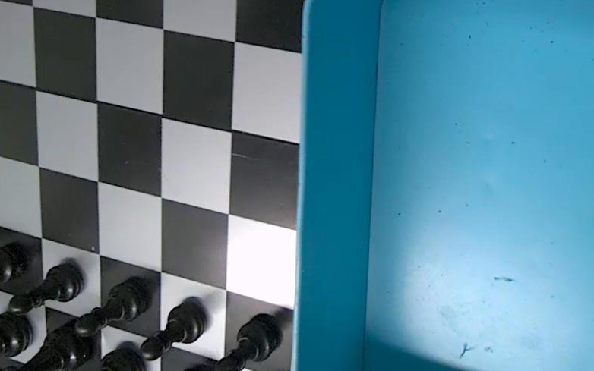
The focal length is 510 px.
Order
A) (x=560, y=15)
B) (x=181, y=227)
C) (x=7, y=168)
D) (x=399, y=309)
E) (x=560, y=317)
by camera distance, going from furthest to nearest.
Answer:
(x=7, y=168) → (x=181, y=227) → (x=399, y=309) → (x=560, y=317) → (x=560, y=15)

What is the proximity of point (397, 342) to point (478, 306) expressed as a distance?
3.9cm

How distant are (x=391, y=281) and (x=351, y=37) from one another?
96 mm

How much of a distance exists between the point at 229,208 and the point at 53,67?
0.094 m

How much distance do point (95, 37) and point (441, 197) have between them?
152 mm

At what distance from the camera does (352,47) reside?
0.552 feet

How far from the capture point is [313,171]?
6.21 inches

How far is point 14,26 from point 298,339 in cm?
18.0

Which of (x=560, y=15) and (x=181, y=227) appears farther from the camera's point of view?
(x=181, y=227)

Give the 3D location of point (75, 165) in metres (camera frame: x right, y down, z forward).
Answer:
(-0.088, -0.010, 0.261)

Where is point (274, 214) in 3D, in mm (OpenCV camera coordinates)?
(-6, 10, 216)

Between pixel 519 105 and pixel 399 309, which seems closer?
pixel 519 105

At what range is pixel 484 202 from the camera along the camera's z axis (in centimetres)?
18.3

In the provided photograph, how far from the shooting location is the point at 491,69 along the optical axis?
16.8 cm

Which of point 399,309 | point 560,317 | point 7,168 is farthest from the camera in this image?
point 7,168

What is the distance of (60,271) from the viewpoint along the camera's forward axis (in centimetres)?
27.5

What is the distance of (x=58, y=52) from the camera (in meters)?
0.250

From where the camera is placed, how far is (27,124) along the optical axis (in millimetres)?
269

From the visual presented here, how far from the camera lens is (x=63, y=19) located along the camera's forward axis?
243mm

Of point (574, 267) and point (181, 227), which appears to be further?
point (181, 227)

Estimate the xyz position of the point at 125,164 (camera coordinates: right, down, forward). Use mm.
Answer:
(-66, -10, 247)

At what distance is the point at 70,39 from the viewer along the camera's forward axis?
0.245 m

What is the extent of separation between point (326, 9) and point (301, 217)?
56 millimetres
